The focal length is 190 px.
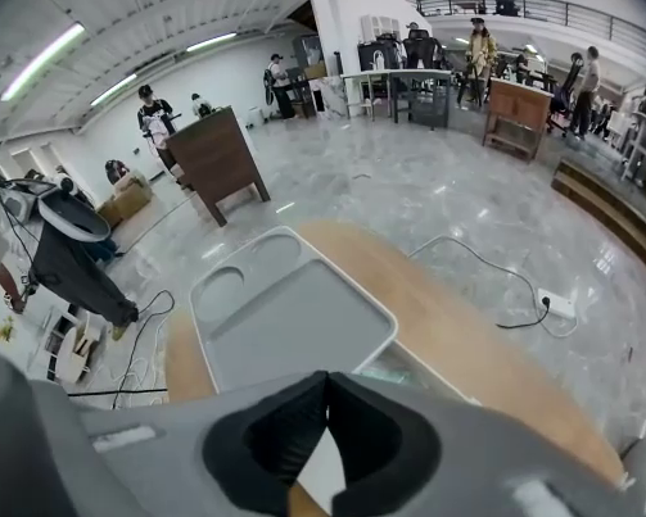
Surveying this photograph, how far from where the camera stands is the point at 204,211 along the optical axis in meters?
1.817

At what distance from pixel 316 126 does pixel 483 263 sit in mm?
3570

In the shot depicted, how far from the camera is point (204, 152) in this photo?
1.115 metres

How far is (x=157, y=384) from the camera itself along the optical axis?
69.7 cm

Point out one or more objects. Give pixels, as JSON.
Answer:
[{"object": "pale greenish box", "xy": [401, 366]}]

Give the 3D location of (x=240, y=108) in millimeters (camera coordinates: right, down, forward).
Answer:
(-2349, -4380, 4696)

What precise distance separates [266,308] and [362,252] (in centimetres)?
22.7

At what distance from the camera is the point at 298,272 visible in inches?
10.27

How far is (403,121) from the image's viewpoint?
8.650 feet

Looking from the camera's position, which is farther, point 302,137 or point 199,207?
point 302,137

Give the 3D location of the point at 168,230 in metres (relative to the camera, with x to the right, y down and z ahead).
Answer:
(-1.648, -0.332, 1.775)

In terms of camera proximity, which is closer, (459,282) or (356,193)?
(459,282)

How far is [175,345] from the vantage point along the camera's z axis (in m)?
0.309

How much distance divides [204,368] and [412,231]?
107.7 cm

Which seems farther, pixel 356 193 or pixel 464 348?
pixel 356 193

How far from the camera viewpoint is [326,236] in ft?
1.421

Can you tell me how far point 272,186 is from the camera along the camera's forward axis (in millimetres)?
1780

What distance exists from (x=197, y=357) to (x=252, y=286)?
0.186 m
